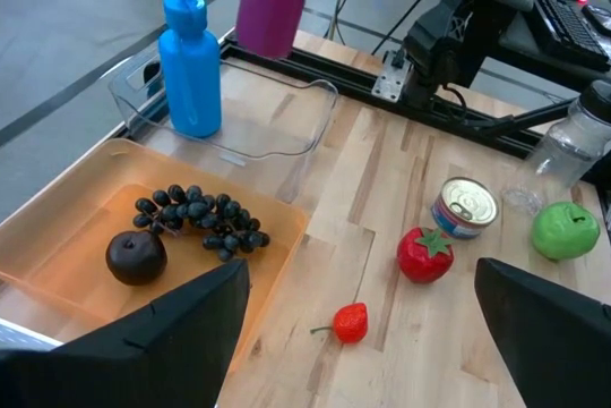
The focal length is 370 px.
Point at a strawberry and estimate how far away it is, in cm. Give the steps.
Pixel: (351, 322)
Edges: (335, 314), (355, 342)
Span in pixels = sqrt((355 - 335)^2 + (342 - 314)^2) = 34 px
Physical span: about 3.5 cm
Distance = focal length * physical span / span in pixels = 370 * 3.5 / 34 = 38.1 cm
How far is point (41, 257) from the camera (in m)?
0.383
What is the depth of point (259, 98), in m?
0.635
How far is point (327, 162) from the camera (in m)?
0.566
